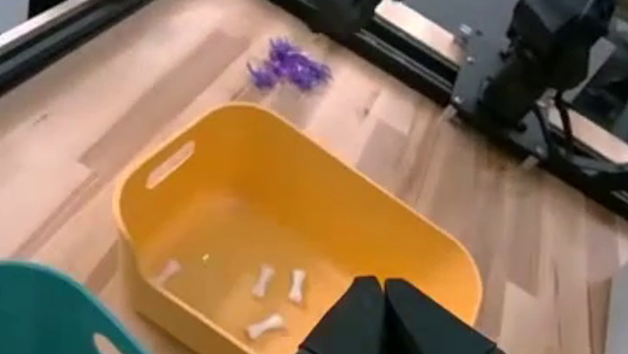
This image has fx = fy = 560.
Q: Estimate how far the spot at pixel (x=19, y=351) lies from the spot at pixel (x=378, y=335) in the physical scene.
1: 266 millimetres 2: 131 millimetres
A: 1
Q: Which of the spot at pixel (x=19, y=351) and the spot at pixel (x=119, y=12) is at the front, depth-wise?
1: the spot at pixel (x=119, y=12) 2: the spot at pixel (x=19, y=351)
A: 2
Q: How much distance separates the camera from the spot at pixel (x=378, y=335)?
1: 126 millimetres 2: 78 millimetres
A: 2
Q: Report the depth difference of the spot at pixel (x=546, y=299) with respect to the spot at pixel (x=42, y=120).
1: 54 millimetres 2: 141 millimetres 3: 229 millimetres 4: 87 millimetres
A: 4
